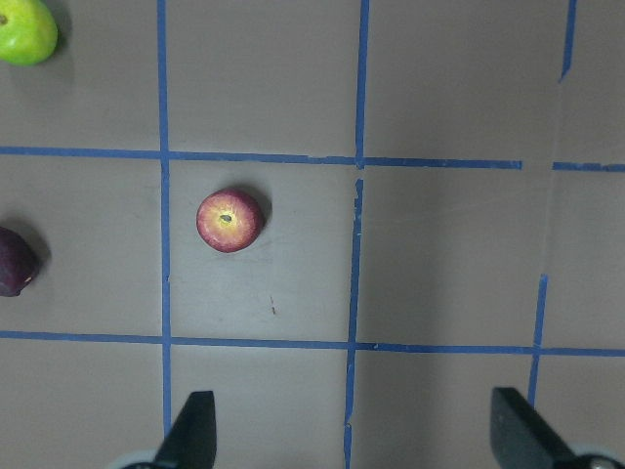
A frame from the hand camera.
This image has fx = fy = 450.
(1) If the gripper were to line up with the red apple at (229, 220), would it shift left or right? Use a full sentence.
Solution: Aligning the TCP with the red apple at (229, 220) requires a shift to the left.
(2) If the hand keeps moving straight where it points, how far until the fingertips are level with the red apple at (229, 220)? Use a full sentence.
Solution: To be level with the red apple at (229, 220), the gripper must still advance 13.6 inches.
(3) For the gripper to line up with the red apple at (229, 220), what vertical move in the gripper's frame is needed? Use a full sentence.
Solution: Measured in the wrist cam image, the red apple at (229, 220)'s vertical distance from the end effector's aim line is 1.4 inches up.
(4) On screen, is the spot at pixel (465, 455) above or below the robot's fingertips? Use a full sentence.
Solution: In the picture, the spot at pixel (465, 455) is below the robot's fingertips.
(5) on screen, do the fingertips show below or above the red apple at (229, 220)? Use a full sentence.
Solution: In the photo, the fingertips are below the red apple at (229, 220).
